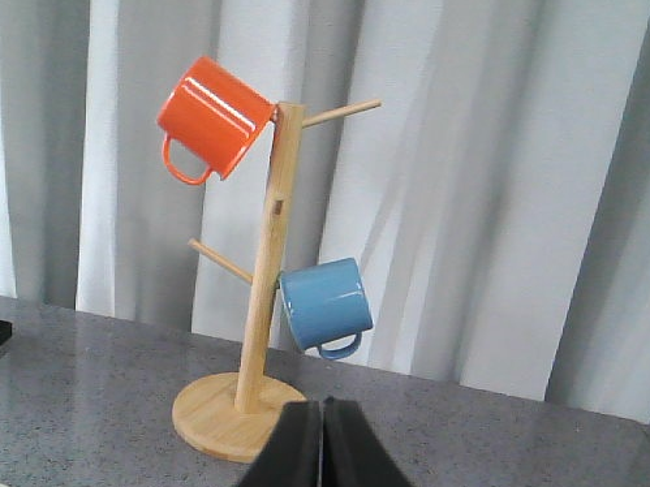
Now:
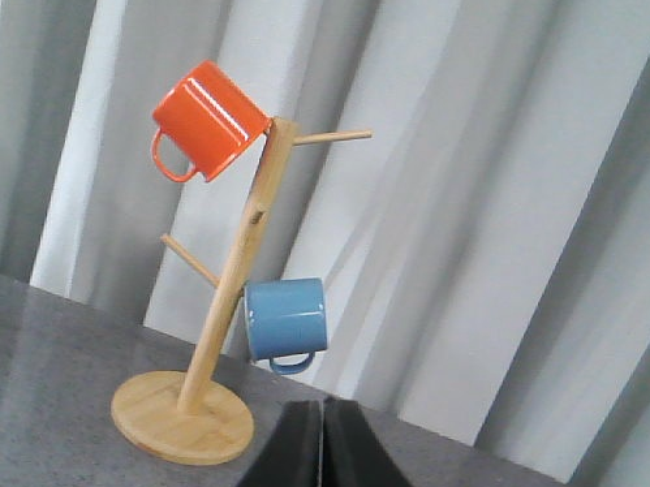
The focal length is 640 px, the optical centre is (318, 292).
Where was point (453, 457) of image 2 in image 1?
[525, 415]
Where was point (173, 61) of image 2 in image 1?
[174, 64]
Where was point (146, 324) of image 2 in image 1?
[194, 331]
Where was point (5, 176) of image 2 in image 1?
[34, 208]
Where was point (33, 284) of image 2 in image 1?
[79, 309]
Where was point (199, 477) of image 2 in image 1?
hidden
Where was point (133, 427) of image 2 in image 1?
[196, 434]
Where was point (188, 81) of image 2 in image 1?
[186, 81]
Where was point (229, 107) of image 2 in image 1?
[234, 100]
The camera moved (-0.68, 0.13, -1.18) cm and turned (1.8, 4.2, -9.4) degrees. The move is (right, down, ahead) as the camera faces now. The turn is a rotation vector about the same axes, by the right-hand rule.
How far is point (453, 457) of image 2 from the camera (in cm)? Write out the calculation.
In image 1: (525, 415)
Lens distortion: small
Corrected for the turn = (525, 415) rotated by (-1.8, -4.2, 9.4) degrees = (452, 461)
Parallax in y = 461 − 457 = 4 px, too small to triangulate
Depth by eye ≈ 71.4 cm
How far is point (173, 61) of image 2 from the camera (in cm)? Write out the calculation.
In image 1: (174, 64)
Lens distortion: small
Corrected for the turn = (174, 64) rotated by (-1.8, -4.2, 9.4) degrees = (164, 58)
Parallax in x = 164 − 173 = -9 px, too small to triangulate
Depth by eye ≈ 66.1 cm
